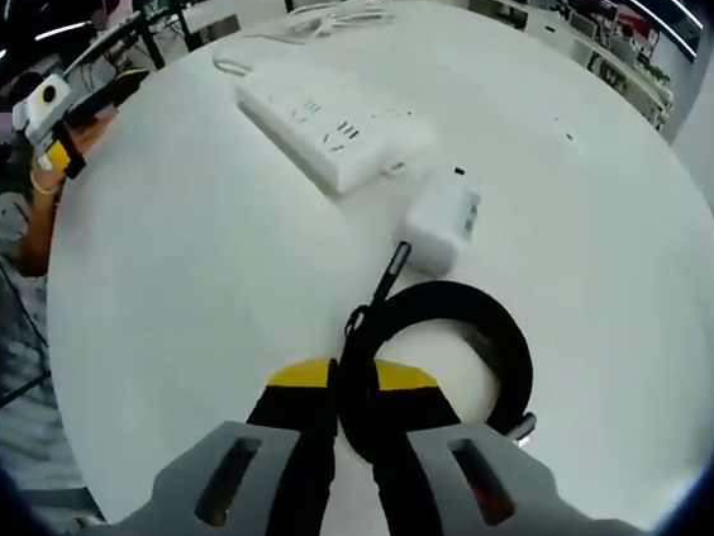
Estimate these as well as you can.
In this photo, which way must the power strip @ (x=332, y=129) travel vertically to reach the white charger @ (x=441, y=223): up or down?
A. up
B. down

B. down

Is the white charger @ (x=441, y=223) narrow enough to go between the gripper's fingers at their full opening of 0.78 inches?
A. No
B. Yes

A. No

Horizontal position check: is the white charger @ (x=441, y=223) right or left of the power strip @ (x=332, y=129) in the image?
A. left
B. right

B. right

